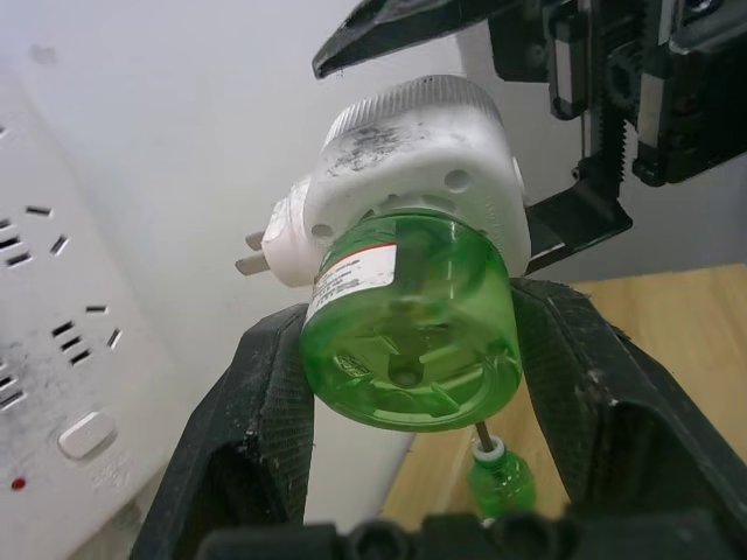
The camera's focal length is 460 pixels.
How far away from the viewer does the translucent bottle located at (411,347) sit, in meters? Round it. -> ~0.08 m.
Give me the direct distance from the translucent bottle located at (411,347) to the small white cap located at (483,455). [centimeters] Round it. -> ~28 cm.
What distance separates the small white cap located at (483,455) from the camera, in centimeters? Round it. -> ~33 cm.
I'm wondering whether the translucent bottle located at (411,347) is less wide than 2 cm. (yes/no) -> No.
